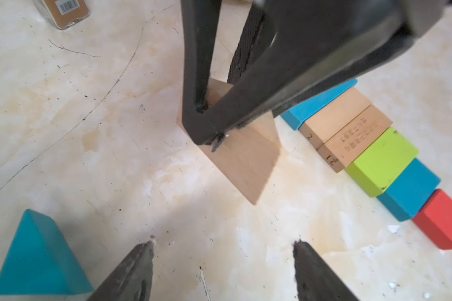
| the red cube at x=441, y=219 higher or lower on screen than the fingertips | higher |
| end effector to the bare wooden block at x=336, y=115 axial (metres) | 0.13 |
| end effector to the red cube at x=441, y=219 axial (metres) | 0.06 |
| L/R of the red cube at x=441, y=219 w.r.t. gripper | right |
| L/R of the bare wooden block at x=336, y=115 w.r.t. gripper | right |
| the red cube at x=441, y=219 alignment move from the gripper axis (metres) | right by 0.17; down by 0.04 |
